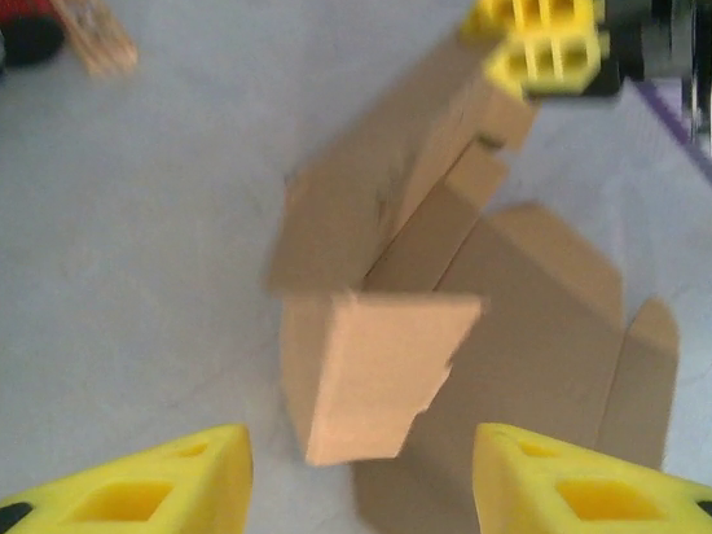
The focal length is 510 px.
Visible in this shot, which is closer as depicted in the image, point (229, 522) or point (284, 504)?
point (229, 522)

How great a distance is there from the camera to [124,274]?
0.255m

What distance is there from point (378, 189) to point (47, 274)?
0.189 meters

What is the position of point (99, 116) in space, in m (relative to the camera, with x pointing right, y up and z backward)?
(-0.147, 0.087, -0.289)

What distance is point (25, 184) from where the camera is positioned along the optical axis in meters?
0.255

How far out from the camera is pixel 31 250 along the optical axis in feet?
0.794

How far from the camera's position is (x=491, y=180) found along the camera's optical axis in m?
0.393

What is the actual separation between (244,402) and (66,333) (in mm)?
87

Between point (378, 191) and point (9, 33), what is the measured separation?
0.248 metres

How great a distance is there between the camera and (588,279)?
38.7cm

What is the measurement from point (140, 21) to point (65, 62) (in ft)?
0.207

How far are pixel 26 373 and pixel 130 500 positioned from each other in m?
0.184

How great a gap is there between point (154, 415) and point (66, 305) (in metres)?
0.067

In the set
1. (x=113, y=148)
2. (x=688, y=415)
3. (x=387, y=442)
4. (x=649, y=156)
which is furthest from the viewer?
(x=649, y=156)

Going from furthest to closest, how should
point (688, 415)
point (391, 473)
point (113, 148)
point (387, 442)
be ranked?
point (688, 415) > point (113, 148) > point (391, 473) > point (387, 442)

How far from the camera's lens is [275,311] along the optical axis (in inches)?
10.88

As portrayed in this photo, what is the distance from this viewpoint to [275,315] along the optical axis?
276 millimetres

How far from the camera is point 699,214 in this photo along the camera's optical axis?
1.631 feet

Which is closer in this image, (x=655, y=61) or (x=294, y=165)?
(x=655, y=61)

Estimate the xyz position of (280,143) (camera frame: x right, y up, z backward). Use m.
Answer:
(-0.049, 0.081, -0.332)

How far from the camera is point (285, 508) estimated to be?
0.769 feet

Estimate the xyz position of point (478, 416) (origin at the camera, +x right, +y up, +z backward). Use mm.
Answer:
(71, -87, -295)
